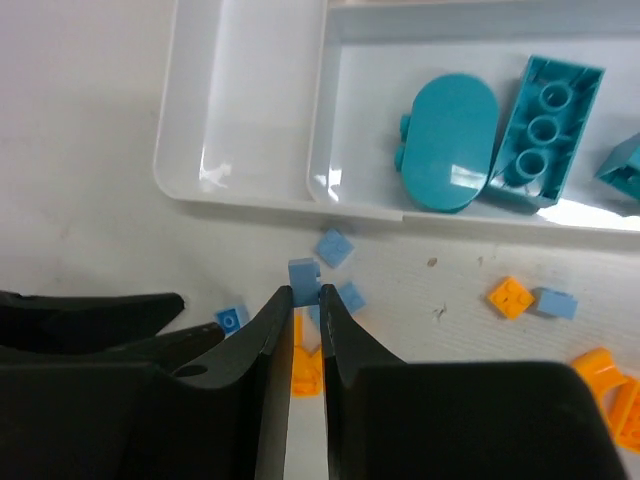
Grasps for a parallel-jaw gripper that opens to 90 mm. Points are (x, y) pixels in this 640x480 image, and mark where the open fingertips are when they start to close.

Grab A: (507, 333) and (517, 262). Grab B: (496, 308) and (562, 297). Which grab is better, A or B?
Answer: A

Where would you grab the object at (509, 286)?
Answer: [[517, 341], [537, 263]]

